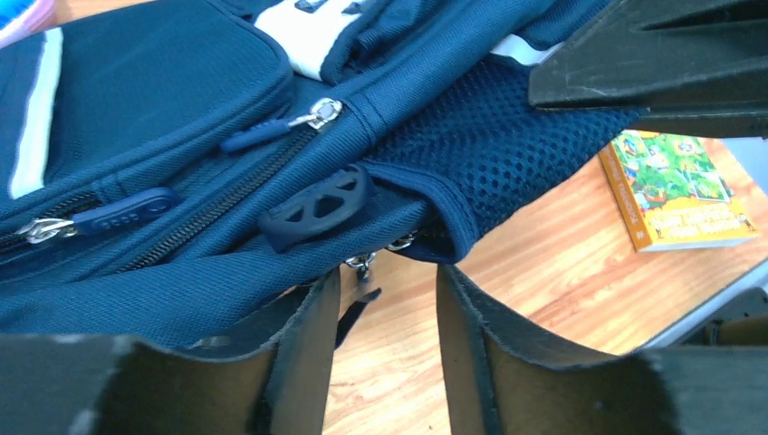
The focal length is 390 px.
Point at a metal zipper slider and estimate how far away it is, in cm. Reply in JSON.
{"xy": [267, 130], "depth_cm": 12.3}
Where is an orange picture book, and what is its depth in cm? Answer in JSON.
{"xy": [684, 213], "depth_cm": 40.3}
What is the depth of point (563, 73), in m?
0.128
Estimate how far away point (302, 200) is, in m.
0.109
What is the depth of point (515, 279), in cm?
34.4
